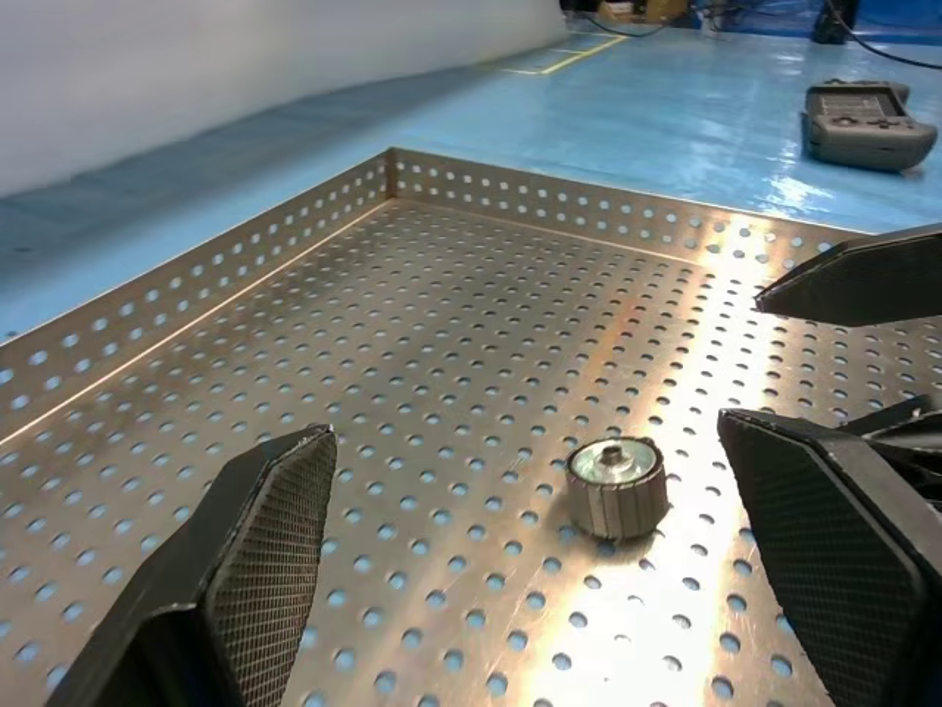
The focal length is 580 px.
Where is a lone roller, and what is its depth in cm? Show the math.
Pixel: (617, 486)
Endpoints: (612, 438), (621, 541)
Size in the image = sqrt((621 - 612)^2 + (541 - 438)^2) = 103 px
True size ≈ 3.7 cm
Distance = focal length * true size / size in the image = 580 * 3.7 / 103 = 20.8 cm
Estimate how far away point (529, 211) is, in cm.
43.7
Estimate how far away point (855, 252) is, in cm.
18.1
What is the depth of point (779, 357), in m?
0.301
